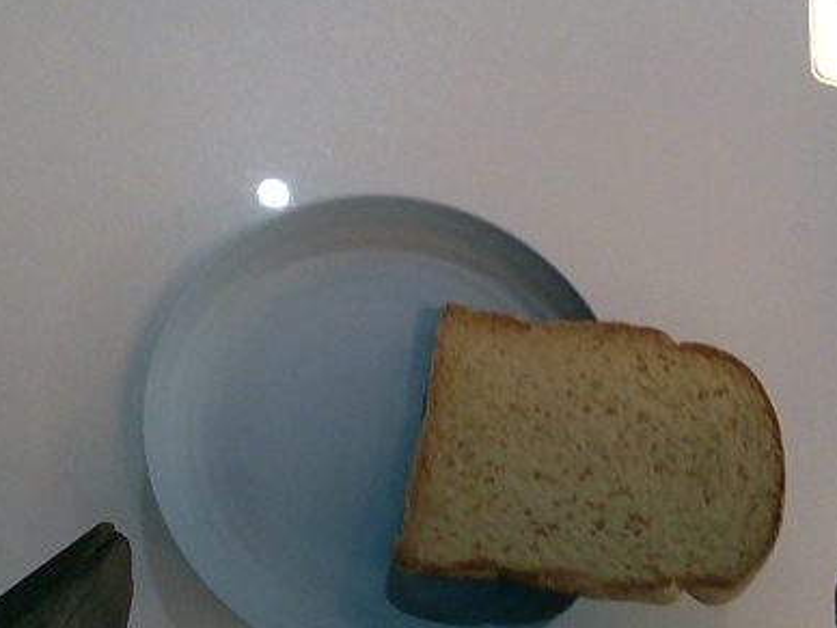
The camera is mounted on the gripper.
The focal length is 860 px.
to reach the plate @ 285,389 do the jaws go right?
no
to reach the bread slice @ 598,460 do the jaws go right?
yes
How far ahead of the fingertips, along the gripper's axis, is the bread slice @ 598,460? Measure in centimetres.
To be level with the bread slice @ 598,460, the gripper must still advance 19.3 cm.
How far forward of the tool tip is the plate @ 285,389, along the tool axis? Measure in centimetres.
Moving straight along its axis, the tool tip reaches the level of the plate @ 285,389 after 23.3 cm.
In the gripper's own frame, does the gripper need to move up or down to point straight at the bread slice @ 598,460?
To aim directly at the bread slice @ 598,460, the end effector must shift, in its own frame, down.
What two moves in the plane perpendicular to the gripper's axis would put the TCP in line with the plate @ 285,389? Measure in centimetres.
To line the gripper up with the plate @ 285,389 in its own frame, it should move 5.7 cm to the left and 11.4 cm down.
